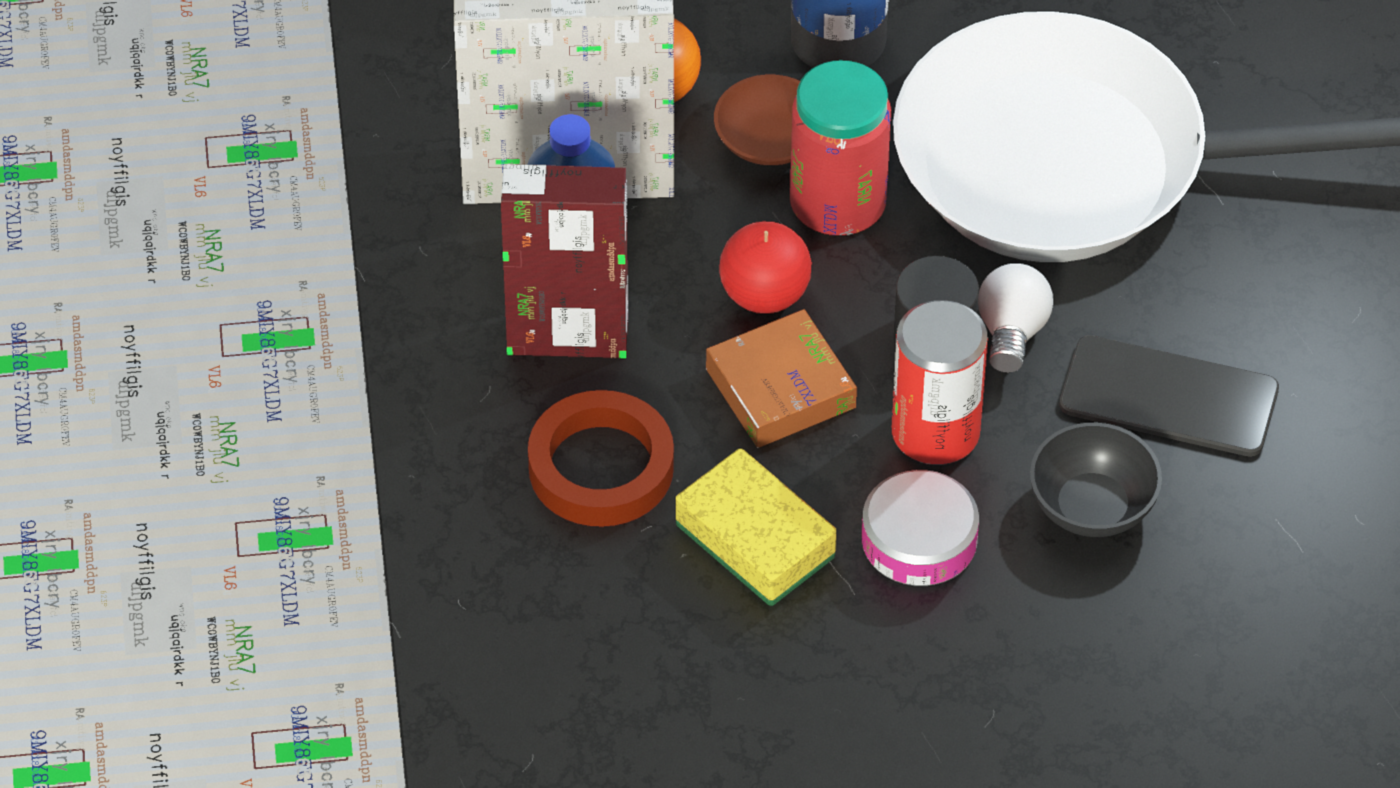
Input: Let me check the distance from the can at x=920, y=527 to the box at x=565, y=260. Report lengths in centimetres. No need to be exact. Don't use digits.
Output: thirty-three centimetres
Input: Let me check the distance from point x=686, y=496 to the bowl at x=1095, y=479. Report lengths in centimetres. No need to be exact. Don't use digits.
Output: thirty-one centimetres
Input: Let me check the distance from point x=923, y=266 to point x=655, y=436. Report lengths in centimetres. No need to be exact. Don't use digits.
Output: twenty-four centimetres
